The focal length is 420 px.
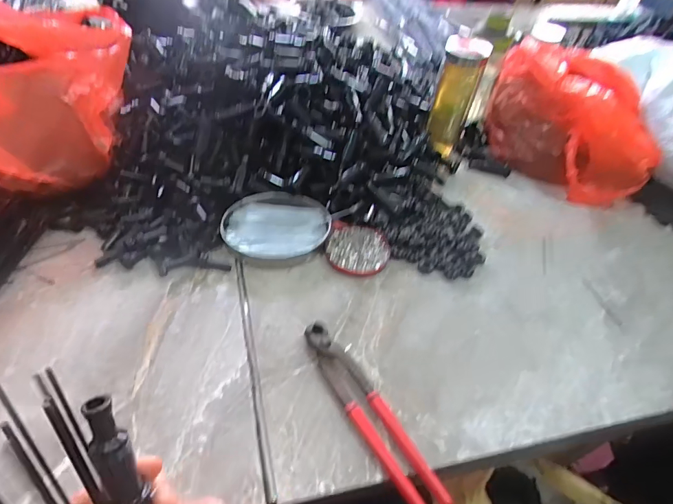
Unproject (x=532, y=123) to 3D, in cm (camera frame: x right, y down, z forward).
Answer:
(30.9, -20.3, 68.1)

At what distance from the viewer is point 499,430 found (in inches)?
16.24

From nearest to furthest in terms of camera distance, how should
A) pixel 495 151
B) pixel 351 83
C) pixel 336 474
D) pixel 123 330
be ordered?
pixel 336 474 → pixel 123 330 → pixel 351 83 → pixel 495 151

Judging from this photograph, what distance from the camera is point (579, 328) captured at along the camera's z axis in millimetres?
506

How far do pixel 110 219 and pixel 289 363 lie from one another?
11.40 inches

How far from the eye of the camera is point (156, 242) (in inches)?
19.79

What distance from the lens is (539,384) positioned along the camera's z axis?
45.1 centimetres

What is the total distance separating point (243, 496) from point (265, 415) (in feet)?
0.223

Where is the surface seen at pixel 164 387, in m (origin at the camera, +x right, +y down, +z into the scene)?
(-0.165, 0.130, 0.398)

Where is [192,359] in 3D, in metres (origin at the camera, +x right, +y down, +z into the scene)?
(-0.146, 0.109, 0.421)

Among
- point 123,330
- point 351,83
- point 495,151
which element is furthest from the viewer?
point 495,151

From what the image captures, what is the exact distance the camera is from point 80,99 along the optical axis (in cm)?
49.2

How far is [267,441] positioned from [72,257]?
0.317m

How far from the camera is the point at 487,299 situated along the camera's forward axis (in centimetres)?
52.5

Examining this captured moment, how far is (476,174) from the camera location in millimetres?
697

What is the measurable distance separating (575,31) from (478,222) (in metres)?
0.879

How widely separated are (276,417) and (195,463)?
7.8 cm

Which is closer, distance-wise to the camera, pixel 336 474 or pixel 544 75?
pixel 336 474

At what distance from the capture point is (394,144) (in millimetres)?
649

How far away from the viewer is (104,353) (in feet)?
1.353

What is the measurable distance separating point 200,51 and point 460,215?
457mm

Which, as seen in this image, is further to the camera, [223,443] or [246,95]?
[246,95]

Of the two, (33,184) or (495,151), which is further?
(495,151)
